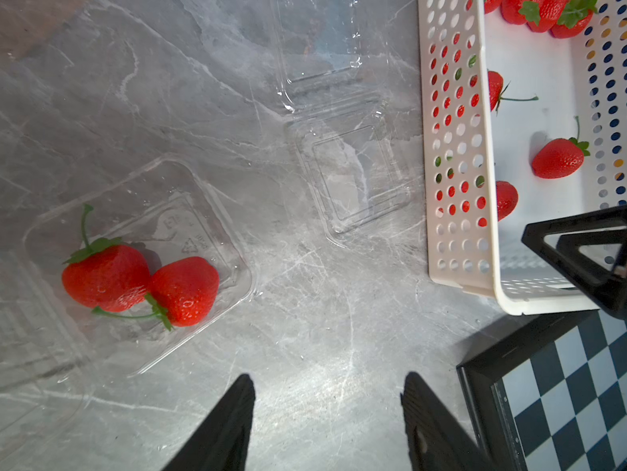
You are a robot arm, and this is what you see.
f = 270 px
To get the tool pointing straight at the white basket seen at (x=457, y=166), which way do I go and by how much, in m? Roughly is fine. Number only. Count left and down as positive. (-0.10, -0.04)
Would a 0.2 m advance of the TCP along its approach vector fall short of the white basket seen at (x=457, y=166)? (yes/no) no
